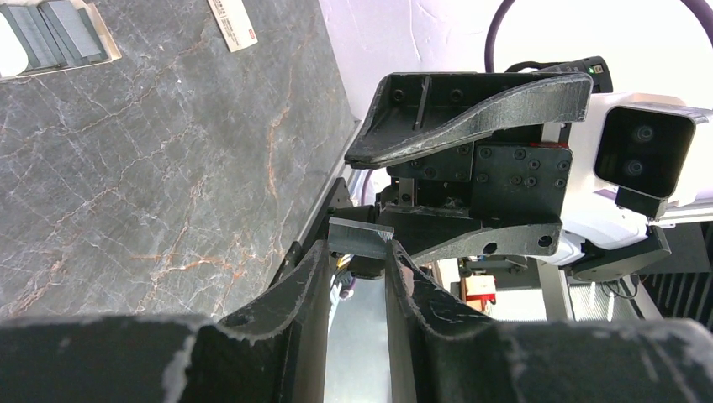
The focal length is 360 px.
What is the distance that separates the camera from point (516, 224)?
0.636 feet

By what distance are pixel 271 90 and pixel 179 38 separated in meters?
0.13

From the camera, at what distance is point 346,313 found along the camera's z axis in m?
0.53

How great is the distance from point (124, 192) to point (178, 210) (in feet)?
0.14

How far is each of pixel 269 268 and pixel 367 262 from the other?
0.717ft

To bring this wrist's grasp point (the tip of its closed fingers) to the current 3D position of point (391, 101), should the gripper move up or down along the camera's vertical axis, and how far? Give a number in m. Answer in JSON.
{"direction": "up", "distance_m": 0.071}

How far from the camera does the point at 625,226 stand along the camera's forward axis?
39.2cm

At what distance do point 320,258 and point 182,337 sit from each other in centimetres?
8.6

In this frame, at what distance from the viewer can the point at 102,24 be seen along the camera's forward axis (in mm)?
197

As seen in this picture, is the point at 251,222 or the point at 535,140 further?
the point at 251,222

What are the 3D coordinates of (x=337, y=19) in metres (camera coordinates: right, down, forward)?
(-0.042, -0.313, 0.617)

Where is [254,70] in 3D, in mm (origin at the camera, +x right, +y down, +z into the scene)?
(-110, -135, 371)

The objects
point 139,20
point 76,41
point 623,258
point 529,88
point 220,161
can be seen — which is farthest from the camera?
point 623,258

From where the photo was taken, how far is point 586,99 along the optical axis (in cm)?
16.9

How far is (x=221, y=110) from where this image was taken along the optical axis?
311 mm

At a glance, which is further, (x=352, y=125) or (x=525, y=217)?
(x=352, y=125)

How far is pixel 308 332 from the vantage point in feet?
0.26

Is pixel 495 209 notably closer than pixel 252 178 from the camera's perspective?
Yes

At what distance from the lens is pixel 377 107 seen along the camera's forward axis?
171mm

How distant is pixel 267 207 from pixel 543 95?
0.27 meters

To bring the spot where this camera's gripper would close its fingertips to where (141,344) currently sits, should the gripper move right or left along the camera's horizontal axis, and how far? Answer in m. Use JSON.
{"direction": "left", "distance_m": 0.018}

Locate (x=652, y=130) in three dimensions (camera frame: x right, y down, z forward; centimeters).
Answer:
(14.4, -3.6, 17.8)

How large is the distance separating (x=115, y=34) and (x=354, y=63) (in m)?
0.48

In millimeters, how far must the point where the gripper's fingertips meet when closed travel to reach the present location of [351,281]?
406

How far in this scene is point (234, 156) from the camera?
32.1 centimetres

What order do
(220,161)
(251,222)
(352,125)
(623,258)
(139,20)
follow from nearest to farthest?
(139,20), (220,161), (251,222), (623,258), (352,125)

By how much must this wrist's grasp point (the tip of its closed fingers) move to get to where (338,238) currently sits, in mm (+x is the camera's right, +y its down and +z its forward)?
(-7, -4, -3)
